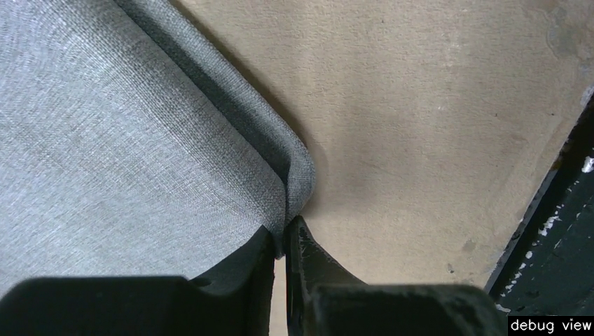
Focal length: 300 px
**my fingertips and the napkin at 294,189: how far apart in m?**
0.019 m

